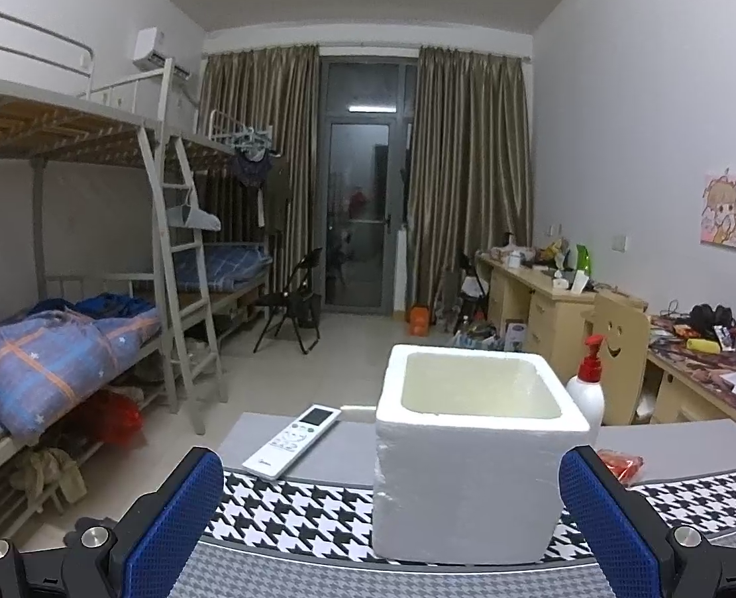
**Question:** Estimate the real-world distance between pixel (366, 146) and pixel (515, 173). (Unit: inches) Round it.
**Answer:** 58 inches

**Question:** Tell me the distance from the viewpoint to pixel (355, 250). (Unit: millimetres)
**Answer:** 4095 millimetres

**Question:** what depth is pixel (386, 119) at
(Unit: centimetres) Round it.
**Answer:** 382 centimetres

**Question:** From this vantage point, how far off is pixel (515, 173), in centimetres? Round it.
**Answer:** 365 centimetres

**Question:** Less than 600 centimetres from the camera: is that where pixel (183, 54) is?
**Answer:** Yes

